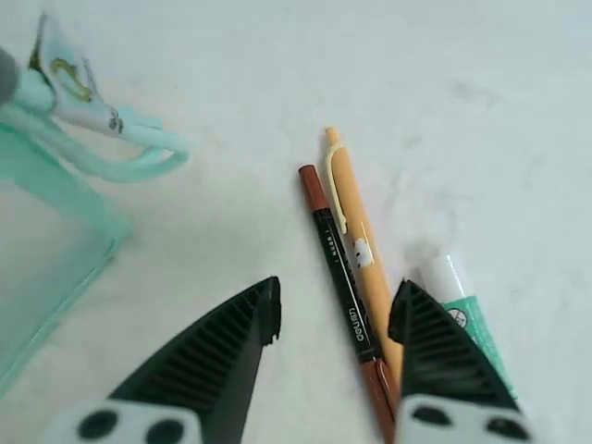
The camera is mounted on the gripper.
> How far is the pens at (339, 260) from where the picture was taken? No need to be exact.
21 cm
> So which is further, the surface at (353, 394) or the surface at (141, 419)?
the surface at (353, 394)
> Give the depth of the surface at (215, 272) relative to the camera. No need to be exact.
21 cm
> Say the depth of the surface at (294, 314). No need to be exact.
21 cm
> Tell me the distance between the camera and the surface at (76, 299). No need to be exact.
21 cm
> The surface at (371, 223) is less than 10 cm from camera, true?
no
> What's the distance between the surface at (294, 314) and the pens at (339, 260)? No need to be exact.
4 cm
